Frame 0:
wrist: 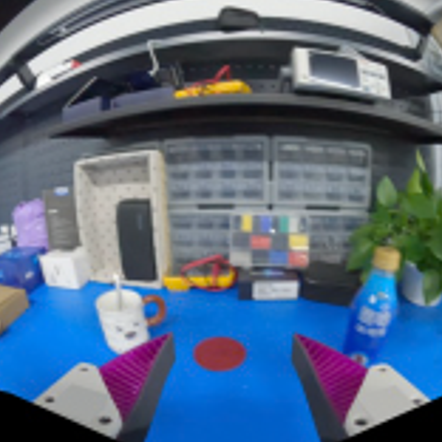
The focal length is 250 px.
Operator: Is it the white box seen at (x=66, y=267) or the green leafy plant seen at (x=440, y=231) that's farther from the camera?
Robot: white box
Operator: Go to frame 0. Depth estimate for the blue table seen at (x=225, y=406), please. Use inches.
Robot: 10.6
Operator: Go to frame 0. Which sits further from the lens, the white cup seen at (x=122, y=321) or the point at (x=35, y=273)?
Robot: point at (x=35, y=273)
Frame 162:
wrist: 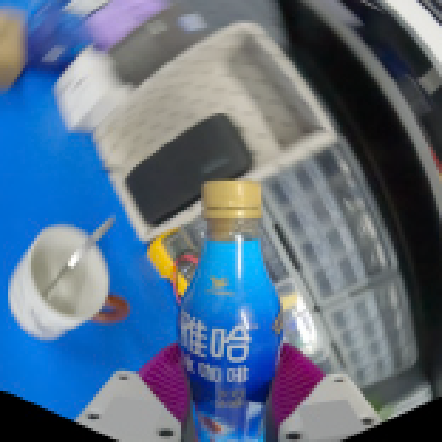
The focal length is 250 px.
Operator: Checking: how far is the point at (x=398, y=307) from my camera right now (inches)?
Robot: 15.2
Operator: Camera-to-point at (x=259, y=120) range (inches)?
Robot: 15.8
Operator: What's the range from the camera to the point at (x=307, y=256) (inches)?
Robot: 17.1
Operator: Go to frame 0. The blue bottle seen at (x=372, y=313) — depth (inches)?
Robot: 8.8
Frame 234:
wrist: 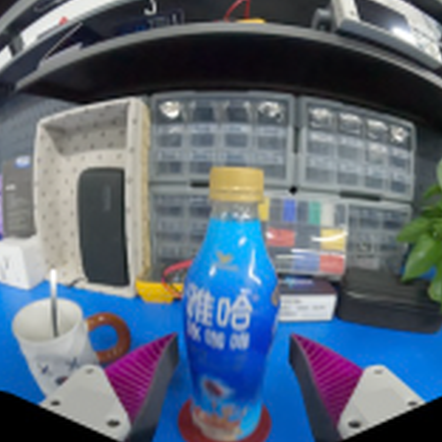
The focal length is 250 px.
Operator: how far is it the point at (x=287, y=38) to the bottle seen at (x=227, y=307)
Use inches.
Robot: 14.4
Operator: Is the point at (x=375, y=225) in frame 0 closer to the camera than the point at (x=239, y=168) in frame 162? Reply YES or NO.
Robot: NO
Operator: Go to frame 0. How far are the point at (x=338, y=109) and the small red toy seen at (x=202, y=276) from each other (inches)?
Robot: 19.6
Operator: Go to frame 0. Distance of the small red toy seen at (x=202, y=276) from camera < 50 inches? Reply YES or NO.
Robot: YES
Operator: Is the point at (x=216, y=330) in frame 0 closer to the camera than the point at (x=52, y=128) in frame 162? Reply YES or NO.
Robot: NO
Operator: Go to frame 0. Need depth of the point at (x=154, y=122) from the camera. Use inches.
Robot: 26.8
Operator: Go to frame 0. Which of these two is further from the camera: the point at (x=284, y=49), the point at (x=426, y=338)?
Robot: point at (x=284, y=49)
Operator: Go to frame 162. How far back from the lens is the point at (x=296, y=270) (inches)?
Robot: 17.5
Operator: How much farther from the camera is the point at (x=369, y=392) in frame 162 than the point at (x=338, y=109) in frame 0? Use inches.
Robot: 5.6
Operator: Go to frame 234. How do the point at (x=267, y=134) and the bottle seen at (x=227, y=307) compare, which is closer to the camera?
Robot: bottle seen at (x=227, y=307)
